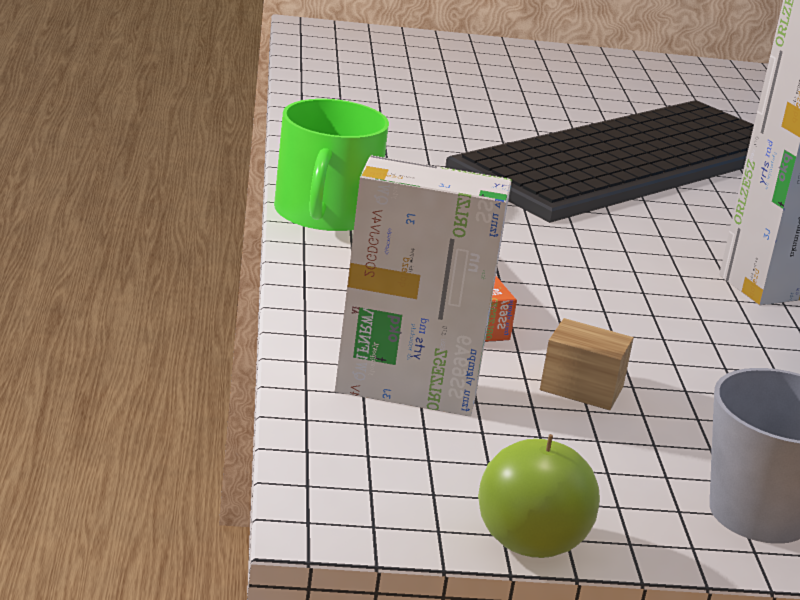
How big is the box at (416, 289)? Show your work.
Real size ≈ 16.0 cm
Opposite edges: (398, 403), (437, 167)
Size in the image = sqrt((437 - 398)^2 + (403 - 167)^2) = 239 px
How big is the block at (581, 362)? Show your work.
Real size ≈ 5.5 cm
Opposite edges: (546, 353), (625, 374)
Size in the image = sqrt((625 - 546)^2 + (374 - 353)^2) = 82 px
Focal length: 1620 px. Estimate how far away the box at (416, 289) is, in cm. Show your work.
Distance = focal length * real size / size in the image = 1620 * 16.0 / 239 = 108.5 cm
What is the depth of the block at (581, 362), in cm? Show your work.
Distance = focal length * real size / size in the image = 1620 * 5.5 / 82 = 108.7 cm
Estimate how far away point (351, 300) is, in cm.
103.8
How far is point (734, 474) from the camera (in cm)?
95.8
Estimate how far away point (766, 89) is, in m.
1.237
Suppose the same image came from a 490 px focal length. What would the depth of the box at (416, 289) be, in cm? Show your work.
Distance = focal length * real size / size in the image = 490 * 16.0 / 239 = 32.8 cm
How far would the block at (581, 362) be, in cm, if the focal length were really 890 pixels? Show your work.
Distance = focal length * real size / size in the image = 890 * 5.5 / 82 = 59.7 cm
